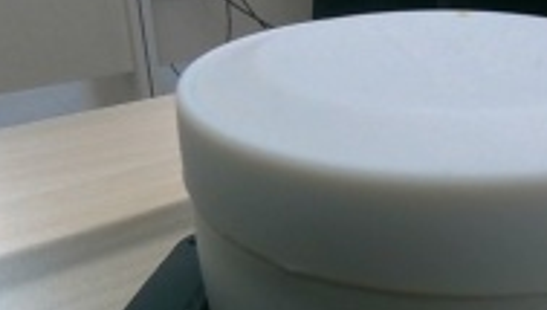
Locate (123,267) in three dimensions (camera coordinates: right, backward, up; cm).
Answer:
(-6.5, -28.2, -5.0)

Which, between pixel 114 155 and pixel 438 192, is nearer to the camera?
pixel 438 192

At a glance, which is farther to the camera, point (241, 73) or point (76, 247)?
point (76, 247)

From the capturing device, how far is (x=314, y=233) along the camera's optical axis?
0.045 meters

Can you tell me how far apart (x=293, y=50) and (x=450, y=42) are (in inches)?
0.65

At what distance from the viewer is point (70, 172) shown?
1.262 ft

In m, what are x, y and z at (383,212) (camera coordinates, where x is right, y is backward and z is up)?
(0.008, -0.042, -0.004)

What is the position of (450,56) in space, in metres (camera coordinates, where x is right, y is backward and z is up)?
(0.018, -0.062, 0.010)

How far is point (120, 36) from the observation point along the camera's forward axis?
5.185 feet

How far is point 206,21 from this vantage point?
1.675 m

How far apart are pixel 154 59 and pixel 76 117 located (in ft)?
3.908

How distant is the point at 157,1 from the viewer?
62.89 inches

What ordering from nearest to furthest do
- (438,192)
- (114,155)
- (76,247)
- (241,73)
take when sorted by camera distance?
(438,192) → (241,73) → (76,247) → (114,155)

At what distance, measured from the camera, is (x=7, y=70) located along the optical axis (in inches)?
58.41

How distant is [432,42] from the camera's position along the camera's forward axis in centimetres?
6.6

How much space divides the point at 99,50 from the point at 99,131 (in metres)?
1.174

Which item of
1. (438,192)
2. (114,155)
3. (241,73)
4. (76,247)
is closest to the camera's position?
(438,192)

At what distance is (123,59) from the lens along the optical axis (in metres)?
1.601

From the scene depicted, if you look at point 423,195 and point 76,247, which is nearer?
point 423,195

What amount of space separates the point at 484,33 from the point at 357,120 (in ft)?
0.087

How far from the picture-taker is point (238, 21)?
1718 millimetres
